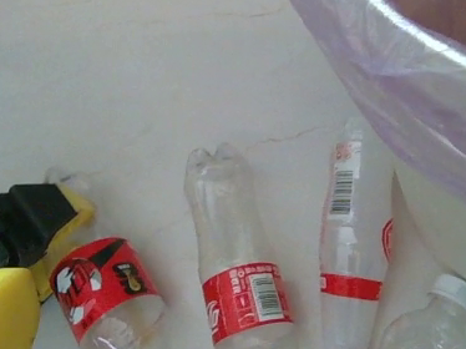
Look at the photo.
Would shoving the pale pink bin at 385,45 rightward bring it closer to the middle of the picture? Answer: no
Pulling the pale pink bin at 385,45 toward the side edge of the photo it's closest to: left or right? Answer: right
